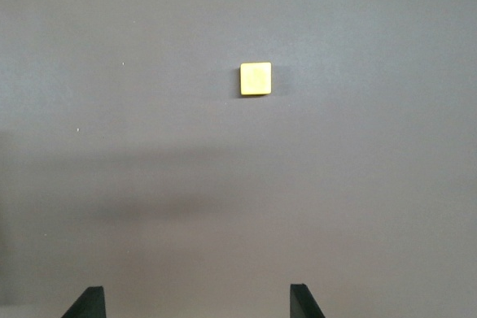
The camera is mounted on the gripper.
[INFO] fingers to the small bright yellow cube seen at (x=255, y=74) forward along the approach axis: 40.0 centimetres
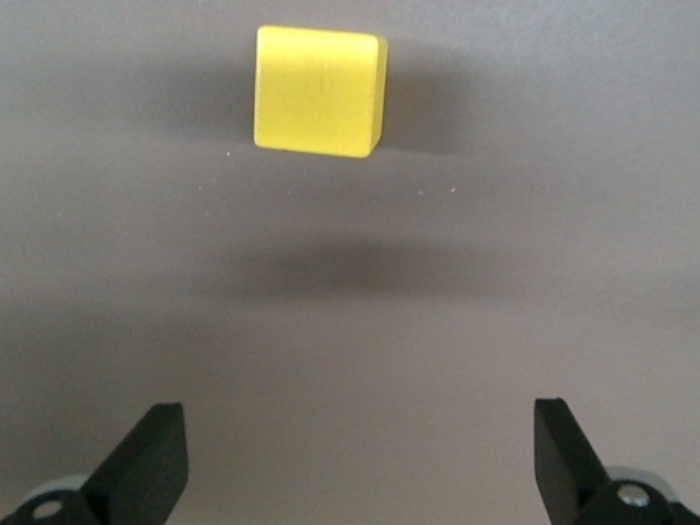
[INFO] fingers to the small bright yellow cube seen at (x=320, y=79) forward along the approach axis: 9.0 centimetres
